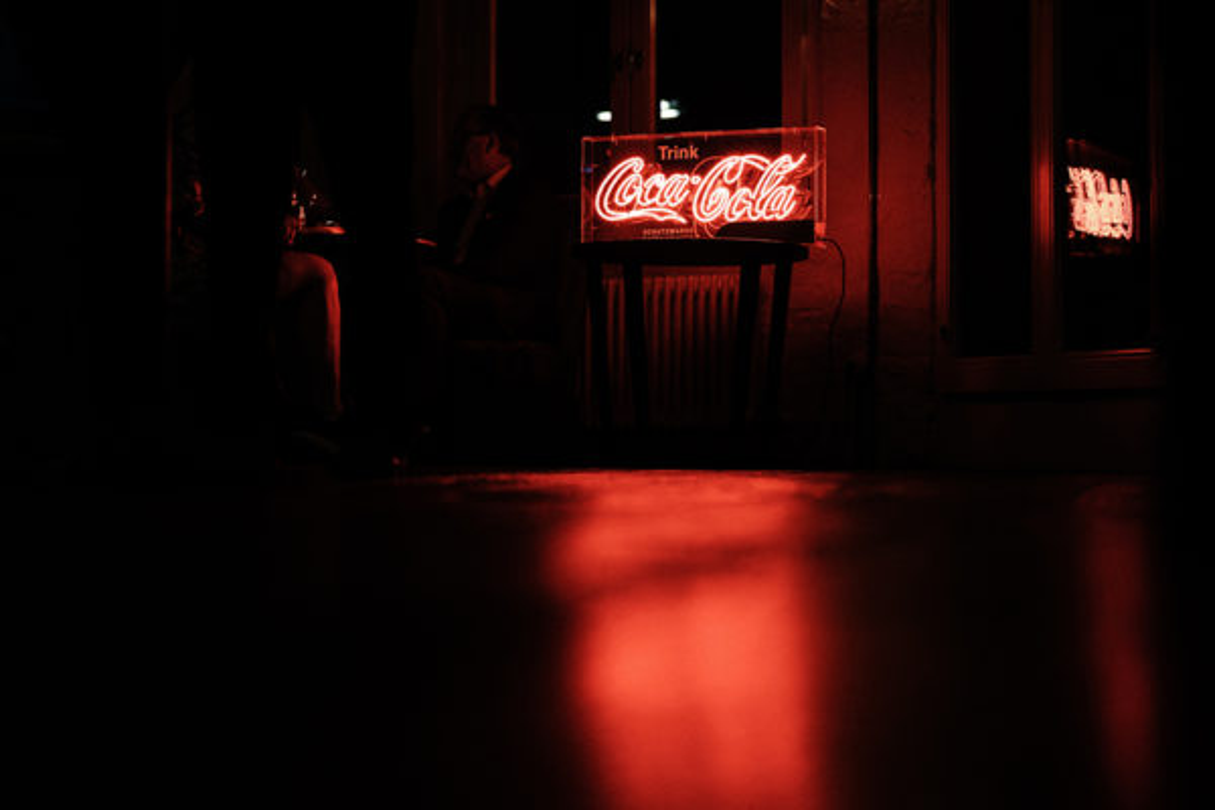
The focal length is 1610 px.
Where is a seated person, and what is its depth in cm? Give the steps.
Location: (489, 254)
Opposite edges: (436, 424), (509, 116)
Size in pixels = sqrt((509 - 436)^2 + (424 - 116)^2) = 317 px
Physical size: about 91.7 cm
Distance = focal length * physical size / size in pixels = 1610 * 91.7 / 317 = 465.7 cm
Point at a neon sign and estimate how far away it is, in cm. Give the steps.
Location: (703, 185)
Opposite edges: (582, 191), (823, 181)
Size in pixels = sqrt((823 - 582)^2 + (191 - 181)^2) = 241 px
Physical size: about 66.7 cm
Distance = focal length * physical size / size in pixels = 1610 * 66.7 / 241 = 445.6 cm
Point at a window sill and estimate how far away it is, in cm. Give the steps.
Location: (1054, 371)
Opposite edges: (936, 375), (1163, 369)
Size in pixels = sqrt((1163 - 936)^2 + (375 - 369)^2) = 227 px
Physical size: about 62.2 cm
Distance = focal length * physical size / size in pixels = 1610 * 62.2 / 227 = 441.2 cm
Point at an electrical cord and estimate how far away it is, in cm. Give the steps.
Location: (833, 322)
Opposite edges: (821, 418), (839, 244)
Size in pixels = sqrt((839 - 821)^2 + (418 - 244)^2) = 175 px
Physical size: about 52.9 cm
Distance = focal length * physical size / size in pixels = 1610 * 52.9 / 175 = 486.7 cm
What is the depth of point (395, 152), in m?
2.87
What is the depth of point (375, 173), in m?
2.87
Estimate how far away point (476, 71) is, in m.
5.65
